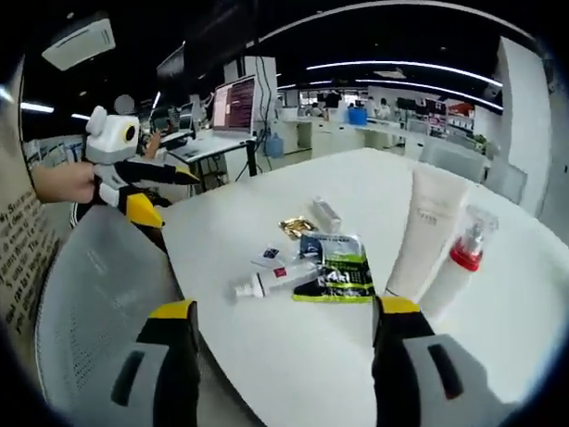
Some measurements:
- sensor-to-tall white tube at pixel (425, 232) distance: 6.1 inches
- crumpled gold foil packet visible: yes
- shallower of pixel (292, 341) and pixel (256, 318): pixel (292, 341)
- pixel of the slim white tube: (272, 278)
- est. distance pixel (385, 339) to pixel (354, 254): 10.5 inches
